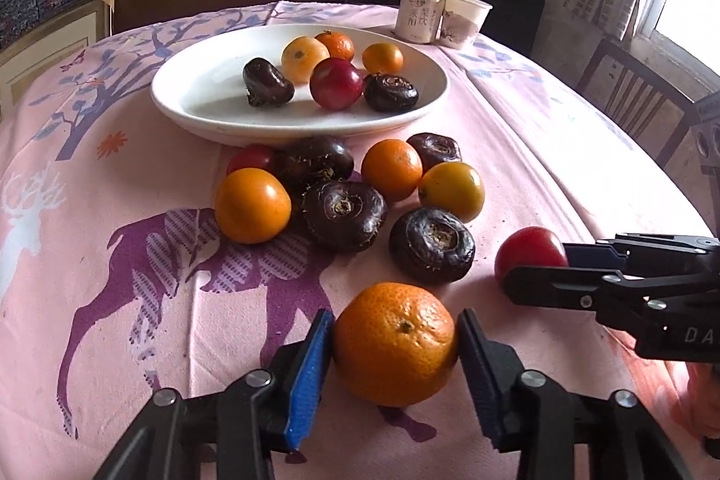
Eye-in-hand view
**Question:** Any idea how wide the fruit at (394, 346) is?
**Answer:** Maybe 42mm.

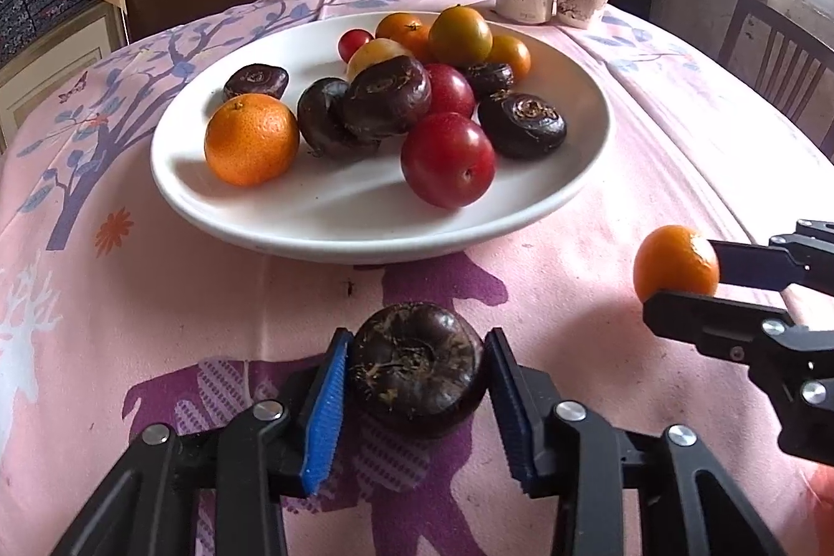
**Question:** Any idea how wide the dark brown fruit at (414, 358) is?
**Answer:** Maybe 40mm.

